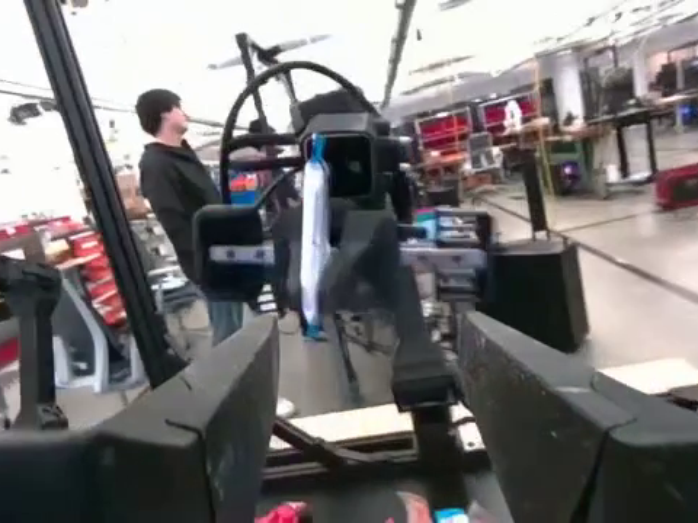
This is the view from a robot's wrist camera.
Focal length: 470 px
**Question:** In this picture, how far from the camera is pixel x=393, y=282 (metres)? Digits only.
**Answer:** 0.28

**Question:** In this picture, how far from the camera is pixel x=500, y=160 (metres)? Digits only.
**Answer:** 5.14

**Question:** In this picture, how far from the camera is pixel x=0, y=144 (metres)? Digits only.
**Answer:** 4.20

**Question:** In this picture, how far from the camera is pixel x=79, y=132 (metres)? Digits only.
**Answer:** 0.59

